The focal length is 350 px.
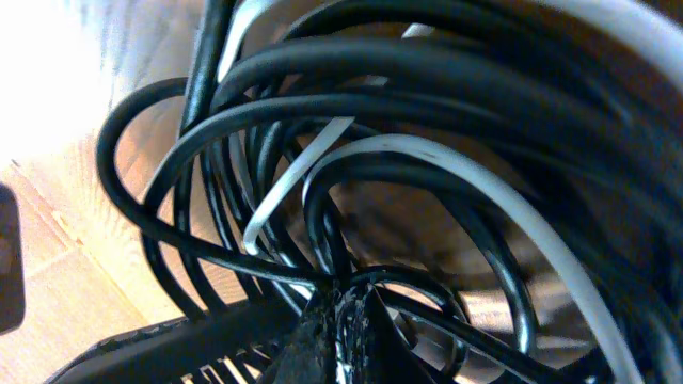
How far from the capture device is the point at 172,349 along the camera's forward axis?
9.0cm

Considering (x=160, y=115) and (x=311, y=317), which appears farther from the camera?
(x=160, y=115)

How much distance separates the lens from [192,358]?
9.1 centimetres

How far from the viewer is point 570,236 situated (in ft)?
0.209

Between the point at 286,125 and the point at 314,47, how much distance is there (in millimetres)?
27

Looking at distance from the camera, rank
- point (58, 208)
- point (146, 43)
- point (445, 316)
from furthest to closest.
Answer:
point (58, 208)
point (146, 43)
point (445, 316)

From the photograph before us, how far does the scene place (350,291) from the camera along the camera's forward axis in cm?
9.2

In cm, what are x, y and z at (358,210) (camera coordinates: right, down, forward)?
(0.6, 0.6, 10.6)

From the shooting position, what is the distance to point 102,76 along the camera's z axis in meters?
0.160

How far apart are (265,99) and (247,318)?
69 millimetres

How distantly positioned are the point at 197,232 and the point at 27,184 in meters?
0.745

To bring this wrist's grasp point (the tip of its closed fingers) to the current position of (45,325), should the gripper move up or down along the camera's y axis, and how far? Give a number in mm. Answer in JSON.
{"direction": "down", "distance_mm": 214}

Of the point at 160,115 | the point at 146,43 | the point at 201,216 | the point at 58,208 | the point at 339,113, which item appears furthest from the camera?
the point at 58,208

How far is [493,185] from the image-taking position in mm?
64

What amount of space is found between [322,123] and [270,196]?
26mm

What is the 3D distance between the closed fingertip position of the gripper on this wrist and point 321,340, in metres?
0.026

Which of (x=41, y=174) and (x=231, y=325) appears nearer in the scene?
(x=231, y=325)

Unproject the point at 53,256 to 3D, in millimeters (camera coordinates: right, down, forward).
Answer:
(-558, 129, 672)

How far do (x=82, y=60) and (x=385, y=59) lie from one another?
0.577 ft

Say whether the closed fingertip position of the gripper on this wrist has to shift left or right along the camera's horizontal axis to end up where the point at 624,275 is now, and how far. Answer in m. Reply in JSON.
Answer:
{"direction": "right", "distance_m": 0.052}

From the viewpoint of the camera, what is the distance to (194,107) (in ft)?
0.277

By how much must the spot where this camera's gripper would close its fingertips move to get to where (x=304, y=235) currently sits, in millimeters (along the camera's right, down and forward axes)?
(-11, -19, 25)

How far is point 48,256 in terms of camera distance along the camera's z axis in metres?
0.668

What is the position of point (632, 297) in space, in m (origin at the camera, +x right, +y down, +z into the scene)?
(0.053, 0.019, 0.062)

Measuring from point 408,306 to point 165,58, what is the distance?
0.112 m

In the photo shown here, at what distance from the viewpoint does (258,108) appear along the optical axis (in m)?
0.072

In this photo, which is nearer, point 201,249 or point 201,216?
point 201,249
